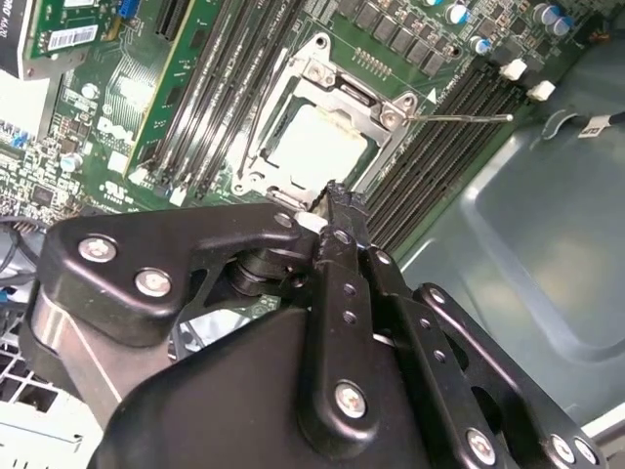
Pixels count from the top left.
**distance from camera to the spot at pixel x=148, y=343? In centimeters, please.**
Its depth is about 6.8cm.

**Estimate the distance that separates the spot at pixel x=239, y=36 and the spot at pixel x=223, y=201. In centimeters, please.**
Best guess: 9.5cm.

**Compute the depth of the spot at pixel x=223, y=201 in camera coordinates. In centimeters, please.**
I'd estimate 24.1cm.

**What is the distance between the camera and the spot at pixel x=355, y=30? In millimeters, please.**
Estimated at 190mm.

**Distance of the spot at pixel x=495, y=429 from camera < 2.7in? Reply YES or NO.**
NO.

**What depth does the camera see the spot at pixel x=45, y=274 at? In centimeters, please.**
Roughly 6.7cm.

